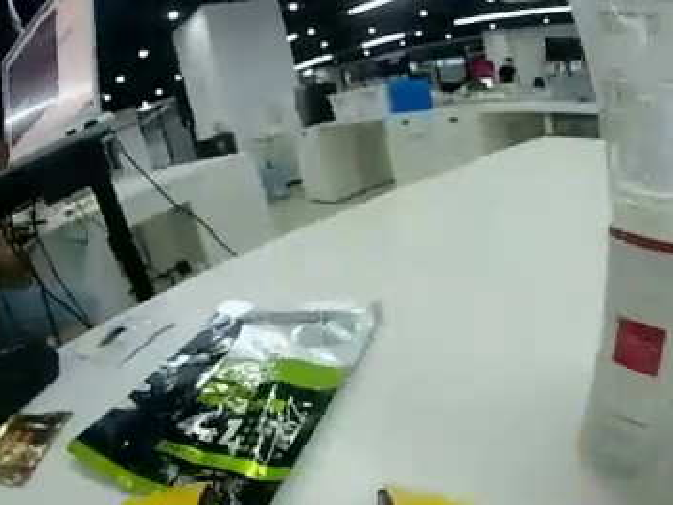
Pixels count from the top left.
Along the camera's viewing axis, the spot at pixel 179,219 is 73.7 in out.
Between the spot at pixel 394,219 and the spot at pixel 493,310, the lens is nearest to the spot at pixel 493,310.
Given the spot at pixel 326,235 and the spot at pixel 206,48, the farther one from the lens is the spot at pixel 206,48.
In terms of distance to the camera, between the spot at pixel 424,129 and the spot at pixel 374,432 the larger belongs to the spot at pixel 424,129.
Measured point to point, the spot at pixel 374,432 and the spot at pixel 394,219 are 11.7 in apart.
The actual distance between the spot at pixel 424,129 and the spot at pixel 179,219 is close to 66.9 in.
